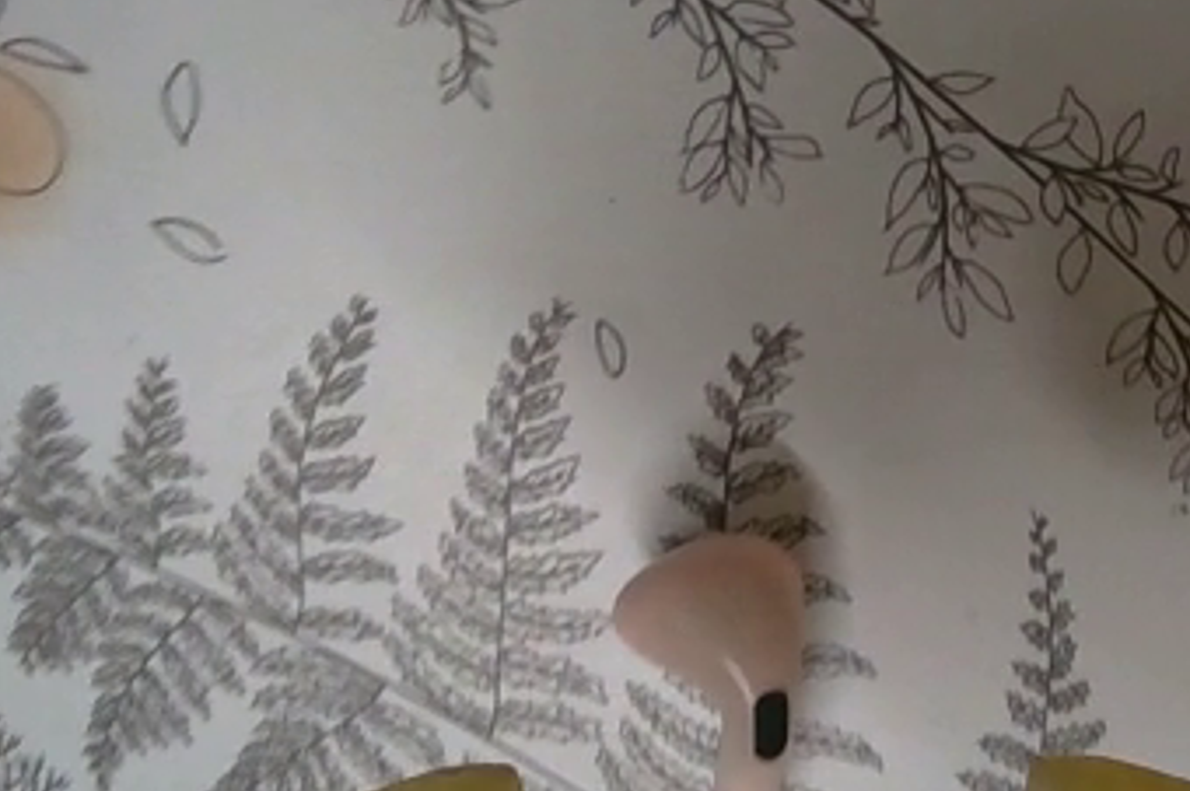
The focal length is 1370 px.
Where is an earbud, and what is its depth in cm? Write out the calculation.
Location: (715, 614)
Edge pixels: (683, 546), (786, 756)
Size in the image = √((786 − 683)² + (756 − 546)²) = 234 px
Real size ≈ 2.0 cm
Depth = focal length × real size ÷ size in the image = 1370 × 2.0 ÷ 234 = 11.7 cm
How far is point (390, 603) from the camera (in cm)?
13.0
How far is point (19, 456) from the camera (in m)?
0.130
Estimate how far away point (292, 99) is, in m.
0.117
